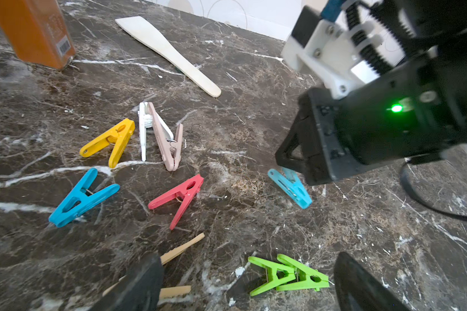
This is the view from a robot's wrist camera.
Operator: What depth would a depth sensor at the camera report for the yellow clothespin at x=118, y=134? Reply in plain English.
Robot: The range from the camera to the yellow clothespin at x=118, y=134 is 0.199 metres.
Operator: What vertical offset, in the gripper frame, lies between the white clothespin at x=145, y=117 and the gripper's approach axis? Reply in plain English.
Robot: The TCP, moving up or down in the tool frame to center on the white clothespin at x=145, y=117, needs to go 0.027 metres up.
Operator: So is the yellow clothespin at x=118, y=134 left of the fingers, or right of them? Reply in plain English.
Robot: Relative to my fingers, the yellow clothespin at x=118, y=134 is on my left.
Operator: How far across, left or right, is the white clothespin at x=145, y=117 from the jaws? Reply in plain English.
Robot: Measured sideways from the fingers, the position of the white clothespin at x=145, y=117 is 0.117 metres left.
Operator: The green clothespin at x=272, y=267, left or right of the fingertips, and how much? Reply in plain English.
Robot: Centering the tool tip on the green clothespin at x=272, y=267 calls for a sideways translation of 0.025 metres right.
Operator: Would moving the gripper 0.03 metres in its pointing direction leave it still before the blue clothespin at x=66, y=213? (yes/no)
Robot: Yes.
Operator: depth from camera for the green clothespin at x=272, y=267
Reply in plain English.
Robot: From where the picture was taken, the green clothespin at x=272, y=267 is about 0.181 metres away.
Operator: The gripper must shift which way to line up with the blue clothespin at x=66, y=213, left or right? Reply in plain English.
Robot: The lateral correction needed for the blue clothespin at x=66, y=213 is to the left.
